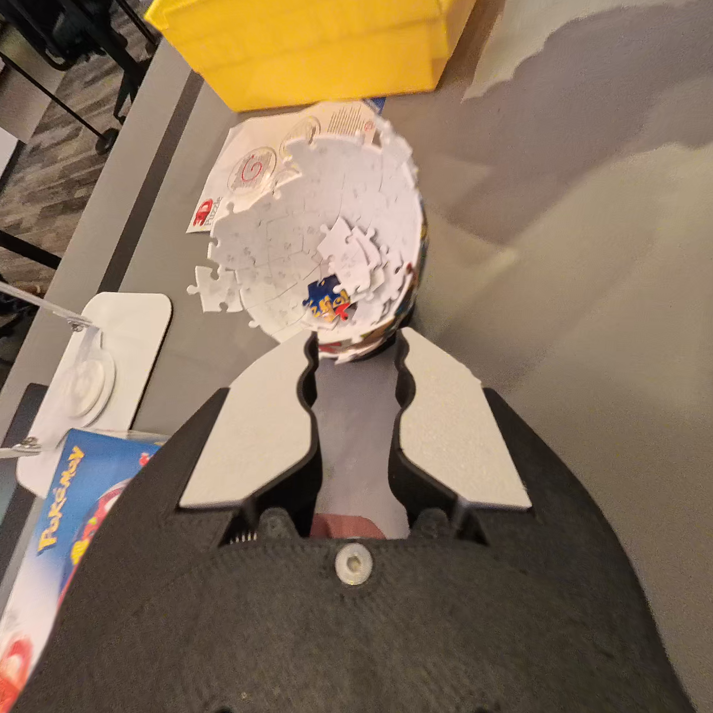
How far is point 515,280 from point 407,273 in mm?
88

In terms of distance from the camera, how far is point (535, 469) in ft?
0.222

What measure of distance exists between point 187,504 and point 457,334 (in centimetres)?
16.9

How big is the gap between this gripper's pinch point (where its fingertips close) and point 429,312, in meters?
0.080

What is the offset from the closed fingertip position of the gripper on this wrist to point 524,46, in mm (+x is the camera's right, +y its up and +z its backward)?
(132, 233, -92)

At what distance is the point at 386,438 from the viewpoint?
0.190 m

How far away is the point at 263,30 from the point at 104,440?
14.11 inches

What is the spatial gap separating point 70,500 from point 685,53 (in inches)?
19.79

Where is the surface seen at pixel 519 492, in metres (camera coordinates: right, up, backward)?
(0.034, -0.029, -0.063)

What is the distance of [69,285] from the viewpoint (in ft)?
1.371

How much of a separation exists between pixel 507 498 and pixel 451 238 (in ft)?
0.626

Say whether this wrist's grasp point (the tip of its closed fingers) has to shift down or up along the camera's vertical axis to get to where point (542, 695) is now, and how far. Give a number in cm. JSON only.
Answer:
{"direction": "down", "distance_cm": 5.2}

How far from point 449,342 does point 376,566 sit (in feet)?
0.525

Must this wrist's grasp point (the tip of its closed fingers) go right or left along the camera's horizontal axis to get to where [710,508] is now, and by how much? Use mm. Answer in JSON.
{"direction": "right", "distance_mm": 151}

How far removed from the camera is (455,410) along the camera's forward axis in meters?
0.084

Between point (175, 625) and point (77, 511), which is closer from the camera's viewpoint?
point (175, 625)

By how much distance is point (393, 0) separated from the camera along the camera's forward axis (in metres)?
0.203

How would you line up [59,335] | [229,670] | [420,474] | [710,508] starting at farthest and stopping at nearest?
[59,335]
[710,508]
[420,474]
[229,670]

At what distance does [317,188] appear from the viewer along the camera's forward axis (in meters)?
0.178

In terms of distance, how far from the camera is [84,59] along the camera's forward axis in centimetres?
193.5

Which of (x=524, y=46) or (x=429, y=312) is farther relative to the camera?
(x=524, y=46)

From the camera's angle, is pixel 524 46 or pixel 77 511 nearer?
pixel 77 511

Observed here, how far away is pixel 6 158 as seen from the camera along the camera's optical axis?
10.206 ft

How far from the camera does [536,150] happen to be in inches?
8.11

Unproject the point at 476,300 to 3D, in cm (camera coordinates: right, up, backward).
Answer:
(7.7, 3.6, -19.2)

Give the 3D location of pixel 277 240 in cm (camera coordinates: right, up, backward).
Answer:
(-5.1, 7.5, -19.4)

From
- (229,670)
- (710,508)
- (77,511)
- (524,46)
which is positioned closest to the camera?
(229,670)
